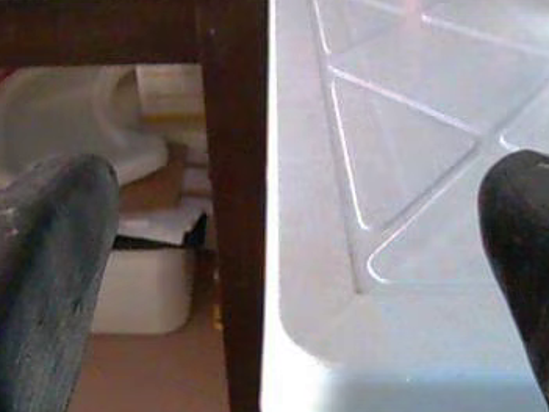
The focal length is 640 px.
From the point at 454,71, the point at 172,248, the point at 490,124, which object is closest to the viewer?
the point at 490,124

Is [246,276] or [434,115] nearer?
[434,115]

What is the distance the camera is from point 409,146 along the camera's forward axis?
0.265 metres

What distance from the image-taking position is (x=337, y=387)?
17.3 cm

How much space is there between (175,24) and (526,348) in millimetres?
508

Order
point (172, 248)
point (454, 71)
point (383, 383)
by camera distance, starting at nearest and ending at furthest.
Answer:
1. point (383, 383)
2. point (454, 71)
3. point (172, 248)

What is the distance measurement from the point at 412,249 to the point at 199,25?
1.300 ft

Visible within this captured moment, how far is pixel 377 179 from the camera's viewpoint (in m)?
0.244

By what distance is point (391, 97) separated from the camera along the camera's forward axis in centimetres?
30.5

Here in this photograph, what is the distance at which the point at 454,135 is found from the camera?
0.896 ft

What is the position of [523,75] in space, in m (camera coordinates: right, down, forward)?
(0.128, -0.067, 0.327)

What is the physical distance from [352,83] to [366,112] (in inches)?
1.31

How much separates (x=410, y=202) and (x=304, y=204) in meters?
0.038

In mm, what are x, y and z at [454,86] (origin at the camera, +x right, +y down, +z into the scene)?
(89, -59, 316)

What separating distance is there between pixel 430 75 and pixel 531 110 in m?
0.055

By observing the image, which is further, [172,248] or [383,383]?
[172,248]

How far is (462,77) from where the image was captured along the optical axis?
325 millimetres

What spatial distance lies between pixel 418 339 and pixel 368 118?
0.132 m

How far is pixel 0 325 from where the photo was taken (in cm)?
6.2

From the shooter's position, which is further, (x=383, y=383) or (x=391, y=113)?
(x=391, y=113)

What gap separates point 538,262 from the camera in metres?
0.084

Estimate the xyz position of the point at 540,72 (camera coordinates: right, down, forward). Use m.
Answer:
(0.139, -0.069, 0.331)

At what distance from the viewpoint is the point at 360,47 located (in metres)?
0.359
